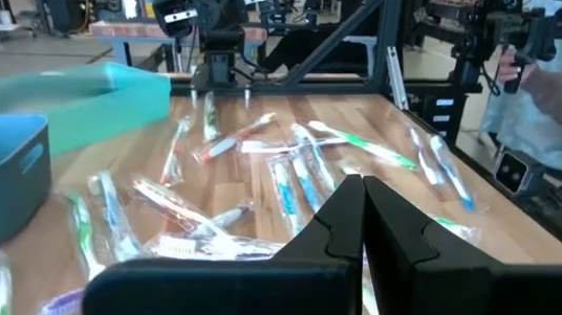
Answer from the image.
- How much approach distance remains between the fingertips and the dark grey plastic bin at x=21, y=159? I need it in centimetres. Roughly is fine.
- approximately 19 centimetres
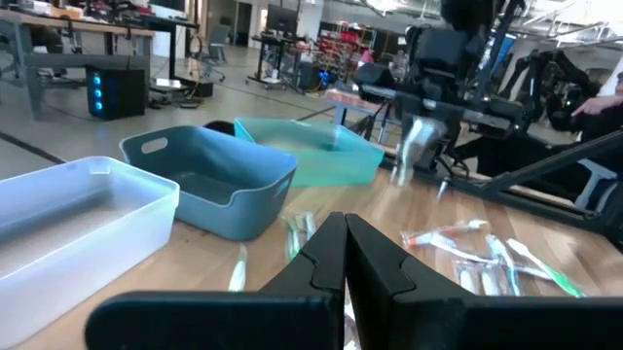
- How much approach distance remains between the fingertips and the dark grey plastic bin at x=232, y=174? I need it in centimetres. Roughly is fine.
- approximately 37 centimetres
